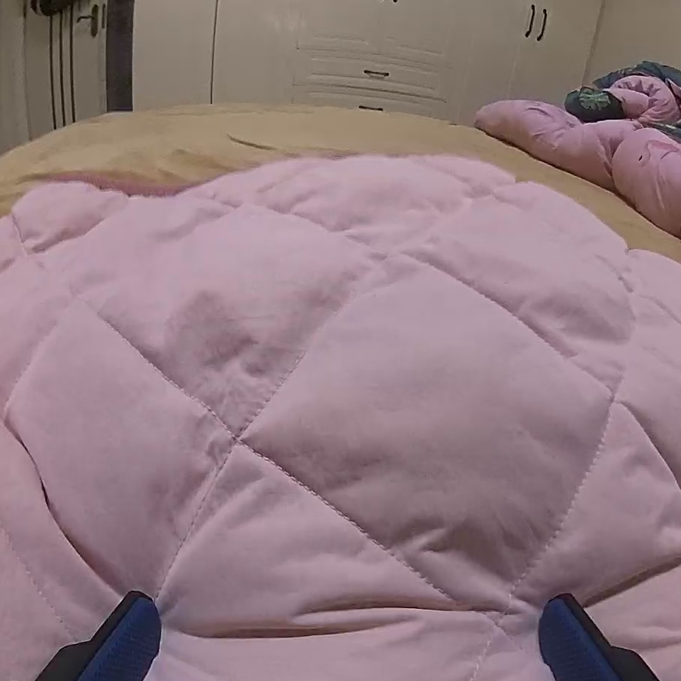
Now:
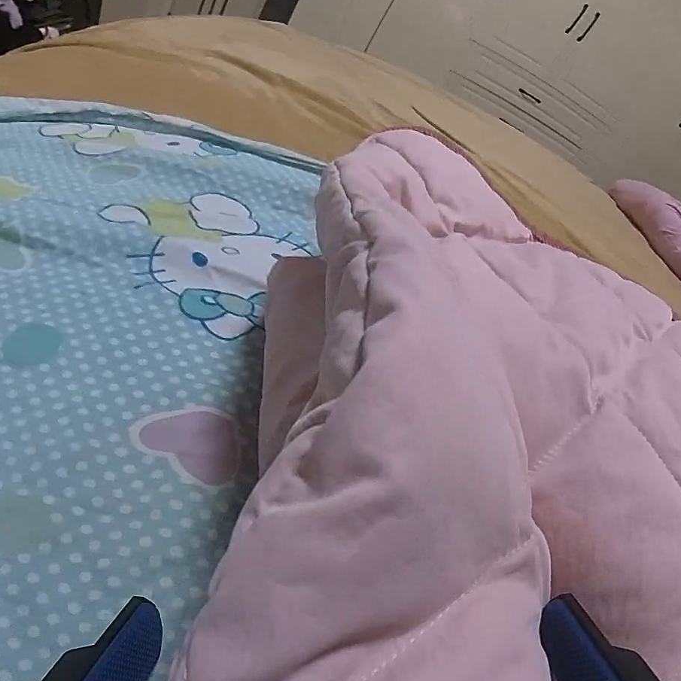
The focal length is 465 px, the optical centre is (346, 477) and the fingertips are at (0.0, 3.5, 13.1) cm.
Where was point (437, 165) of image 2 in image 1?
[28, 209]
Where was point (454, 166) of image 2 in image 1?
[51, 198]
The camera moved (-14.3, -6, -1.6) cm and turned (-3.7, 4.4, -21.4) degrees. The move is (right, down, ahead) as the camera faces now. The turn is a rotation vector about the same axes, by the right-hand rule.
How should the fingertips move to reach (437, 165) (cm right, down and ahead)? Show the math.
Match in image 1: (28, 209)
Lens distortion: too large to triangulate
Depth by eye ≈ 14.6 cm
Right of the camera ≈ 3.5 cm
Down from the camera ≈ -11.9 cm
From the fingertips = (right, down, depth) - fingertips = (3.5, -11.9, 14.6) - (0.0, 3.5, 13.1) = (3.5, -15.4, 1.5) cm
Is that point where the fingertips would close? no
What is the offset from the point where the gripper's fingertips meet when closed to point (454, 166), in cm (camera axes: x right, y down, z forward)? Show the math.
Match in image 1: (51, 198)
Lens distortion: too large to triangulate
Depth by eye ≈ 15.1 cm
Right of the camera ≈ 4.3 cm
Down from the camera ≈ -12.3 cm
From the fingertips = (right, down, depth) - fingertips = (4.3, -12.3, 15.1) - (0.0, 3.5, 13.1) = (4.3, -15.8, 2.0) cm
Is that point where the fingertips would close? no
